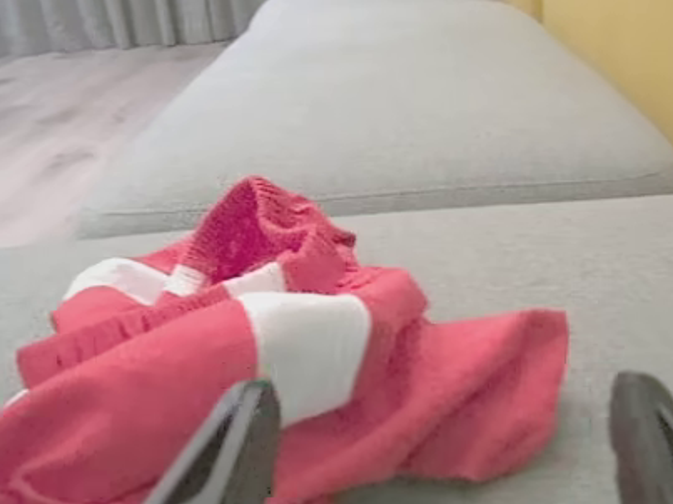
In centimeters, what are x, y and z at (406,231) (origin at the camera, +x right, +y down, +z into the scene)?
(4.1, -1.2, 47.7)

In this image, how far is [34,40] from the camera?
3904mm

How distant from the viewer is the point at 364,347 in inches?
9.01

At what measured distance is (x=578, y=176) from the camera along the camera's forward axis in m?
0.682

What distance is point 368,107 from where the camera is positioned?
816mm

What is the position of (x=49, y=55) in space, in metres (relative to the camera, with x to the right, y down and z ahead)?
(-1.226, -0.836, 3.807)

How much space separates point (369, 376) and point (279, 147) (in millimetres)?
540

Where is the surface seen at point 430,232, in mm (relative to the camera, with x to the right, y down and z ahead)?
(53, -11, 466)

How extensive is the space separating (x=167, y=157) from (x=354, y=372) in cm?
58.3

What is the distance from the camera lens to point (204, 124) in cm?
84.3

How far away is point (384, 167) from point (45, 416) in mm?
542

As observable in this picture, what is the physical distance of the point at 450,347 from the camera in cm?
26.3

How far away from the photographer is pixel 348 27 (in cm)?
129.0

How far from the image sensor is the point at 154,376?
0.643 feet

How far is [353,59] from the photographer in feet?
3.391

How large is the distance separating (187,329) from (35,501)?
52 mm
